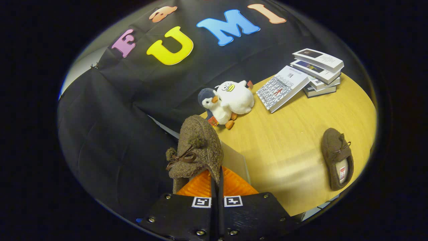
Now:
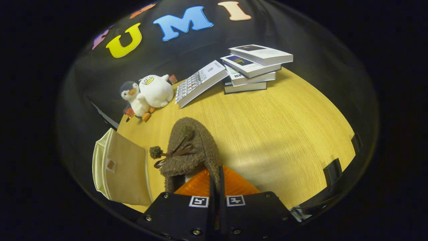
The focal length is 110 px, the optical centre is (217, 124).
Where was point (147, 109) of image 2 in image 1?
[230, 116]
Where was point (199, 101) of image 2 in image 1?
[287, 106]
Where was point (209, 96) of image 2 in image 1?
[295, 100]
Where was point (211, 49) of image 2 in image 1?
[269, 53]
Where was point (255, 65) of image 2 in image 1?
[327, 72]
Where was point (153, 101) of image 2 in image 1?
[239, 108]
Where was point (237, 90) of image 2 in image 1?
[317, 94]
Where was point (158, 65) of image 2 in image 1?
[222, 71]
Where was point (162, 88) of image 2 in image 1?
[246, 94]
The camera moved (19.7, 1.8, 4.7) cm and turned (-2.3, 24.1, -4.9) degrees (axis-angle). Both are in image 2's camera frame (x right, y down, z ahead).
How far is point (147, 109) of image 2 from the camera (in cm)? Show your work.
Same point in image 1: (230, 116)
Lens distortion: too large to triangulate
Depth by eye ≈ 45.6 cm
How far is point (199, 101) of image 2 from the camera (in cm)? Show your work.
Same point in image 1: (287, 106)
Lens distortion: too large to triangulate
Depth by eye ≈ 41.2 cm
